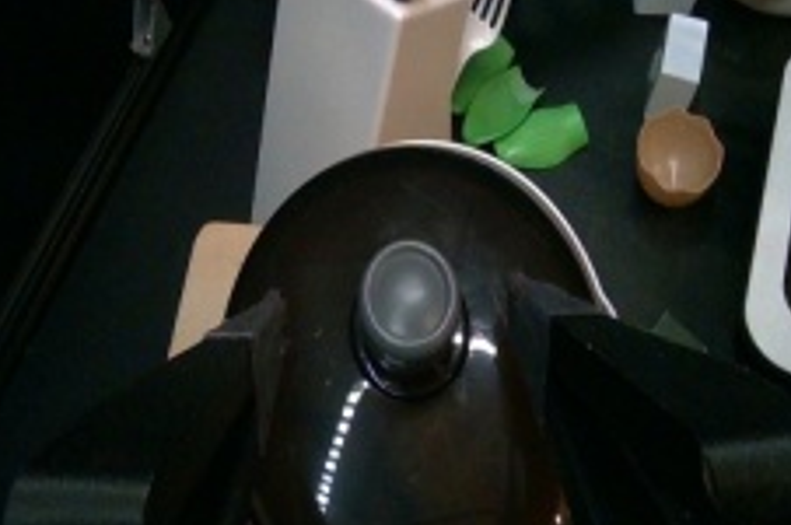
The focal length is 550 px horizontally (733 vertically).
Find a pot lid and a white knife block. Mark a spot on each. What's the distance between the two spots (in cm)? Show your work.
Pot lid: pixel (407, 488), depth: about 14.0 cm
White knife block: pixel (355, 68), depth: about 25.2 cm
Difference across the image: about 10.5 cm
Depth difference = 25.2 - 14.0 = 11.2 cm
Total distance = sqrt(difference across the image^2 + depth difference^2) = sqrt(10.5^2 + 11.2^2) = 15.4 cm
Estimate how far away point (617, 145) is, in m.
0.343
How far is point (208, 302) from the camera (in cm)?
22.2
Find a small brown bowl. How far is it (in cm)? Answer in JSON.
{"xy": [680, 152], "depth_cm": 32.0}
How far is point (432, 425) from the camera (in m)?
0.144
